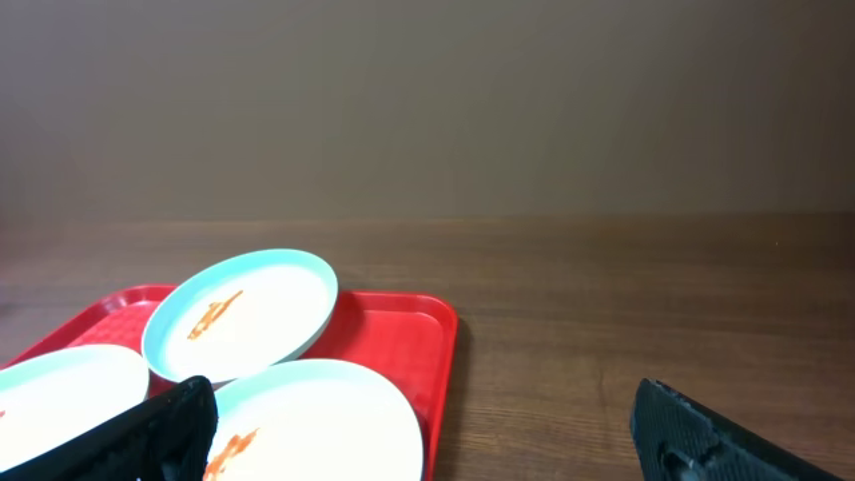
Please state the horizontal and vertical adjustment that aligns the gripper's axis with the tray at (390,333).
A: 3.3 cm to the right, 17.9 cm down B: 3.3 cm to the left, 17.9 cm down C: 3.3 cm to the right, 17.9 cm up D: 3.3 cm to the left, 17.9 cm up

B: 3.3 cm to the left, 17.9 cm down

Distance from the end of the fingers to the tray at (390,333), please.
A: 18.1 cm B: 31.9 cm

B: 31.9 cm

